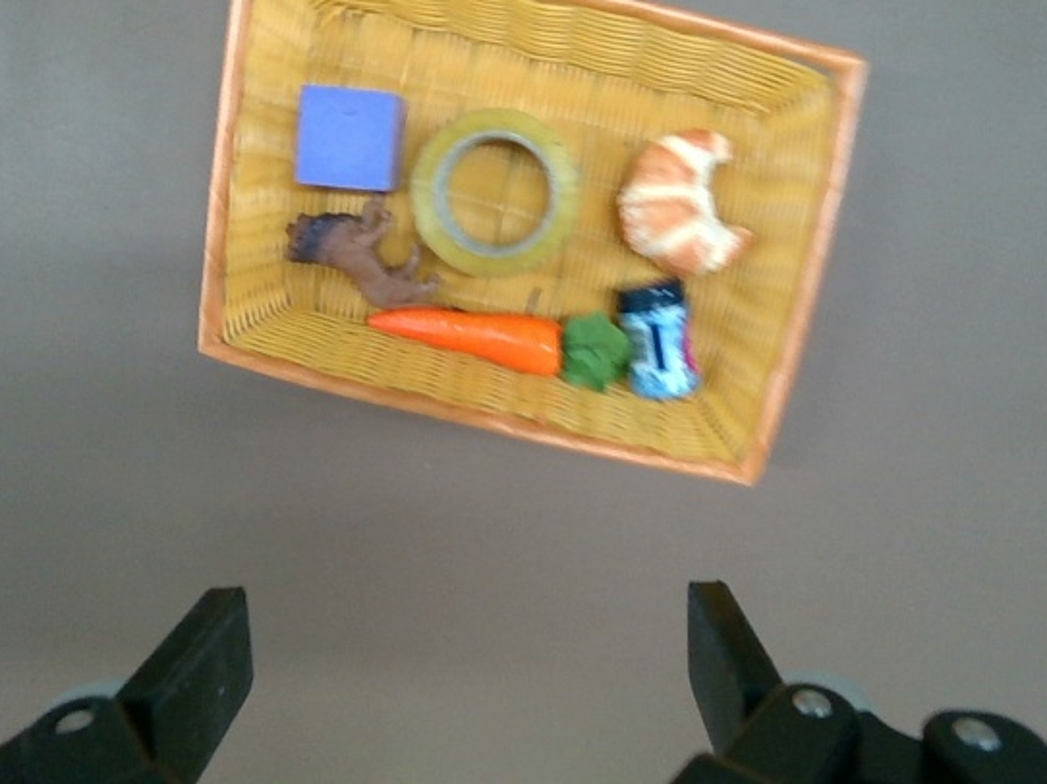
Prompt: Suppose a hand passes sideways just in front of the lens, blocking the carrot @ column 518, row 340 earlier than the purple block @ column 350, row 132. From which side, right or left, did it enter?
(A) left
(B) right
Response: (B)

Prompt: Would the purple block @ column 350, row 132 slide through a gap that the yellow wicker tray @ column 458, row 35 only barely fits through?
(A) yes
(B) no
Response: (A)

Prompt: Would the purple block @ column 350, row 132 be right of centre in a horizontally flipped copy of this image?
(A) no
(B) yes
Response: (B)

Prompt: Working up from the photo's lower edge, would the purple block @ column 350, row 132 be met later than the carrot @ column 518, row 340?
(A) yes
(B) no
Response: (A)

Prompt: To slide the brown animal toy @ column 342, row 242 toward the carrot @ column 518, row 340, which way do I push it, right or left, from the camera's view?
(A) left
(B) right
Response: (B)

